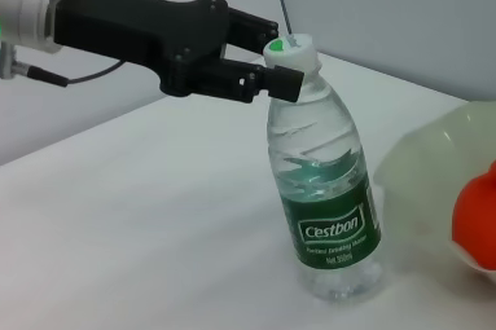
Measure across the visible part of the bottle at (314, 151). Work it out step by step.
Actual span: about 16.8 cm
Edges: (288, 36), (348, 294)
Span in pixels = sqrt((348 - 288)^2 + (294 - 36)^2) = 265 px
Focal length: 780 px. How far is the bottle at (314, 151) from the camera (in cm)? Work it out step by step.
Depth = focal length * actual span / span in pixels = 780 * 16.8 / 265 = 49.4 cm
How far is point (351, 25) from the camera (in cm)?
92.4
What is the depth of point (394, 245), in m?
0.58
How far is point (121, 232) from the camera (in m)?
0.69
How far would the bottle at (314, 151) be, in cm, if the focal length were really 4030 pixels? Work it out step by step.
Depth = focal length * actual span / span in pixels = 4030 * 16.8 / 265 = 255.5 cm
